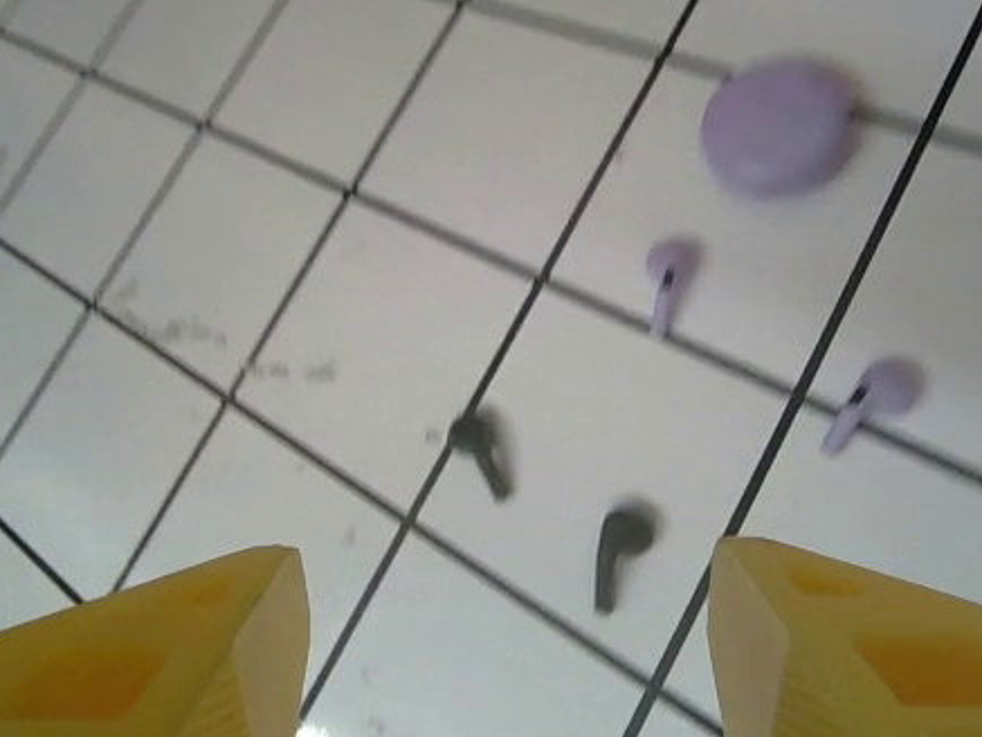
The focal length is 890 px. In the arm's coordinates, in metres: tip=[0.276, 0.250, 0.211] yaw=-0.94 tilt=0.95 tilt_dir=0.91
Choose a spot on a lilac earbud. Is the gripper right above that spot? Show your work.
Lilac earbud: pixel (888, 387)
Where the gripper would land: (752, 641)
Gap right in the picture ≈ 0.050 m
Gap up in the picture ≈ 0.070 m
Picture right, in the arm's axes = (cos(yaw), sin(yaw)) = (cos(-0.94), sin(-0.94)) = (0.590, -0.808)
Picture up, in the arm's axes = (-sin(yaw), cos(yaw)) = (0.808, 0.590)
Move = gap right × picture right + gap up × picture up = 0.050 × (0.590, -0.808) + 0.070 × (0.808, 0.590) = (0.086, 0.001) m
Target = tip + move = (0.276, 0.250) + (0.086, 0.001) = (0.362, 0.251) m
Length of the move = √(0.086² + 0.001²) = 0.086 m
Lined up (within 0.02 m)? 0.086 ≥ 0.02, so no
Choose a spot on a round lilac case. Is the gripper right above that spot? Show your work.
Round lilac case: pixel (780, 117)
Where the gripper would land: (752, 641)
Gap right in the picture ≈ 0.034 m
Gap up in the picture ≈ 0.160 m
Picture right, in the arm's axes = (cos(yaw), sin(yaw)) = (cos(-0.94), sin(-0.94)) = (0.590, -0.808)
Picture up, in the arm's axes = (-sin(yaw), cos(yaw)) = (0.808, 0.590)
Move = gap right × picture right + gap up × picture up = 0.034 × (0.590, -0.808) + 0.160 × (0.808, 0.590) = (0.149, 0.067) m
Target = tip + move = (0.276, 0.250) + (0.149, 0.067) = (0.425, 0.317) m
Length of the move = √(0.149² + 0.067²) = 0.163 m
Lined up (within 0.02 m)? 0.163 ≥ 0.02, so no
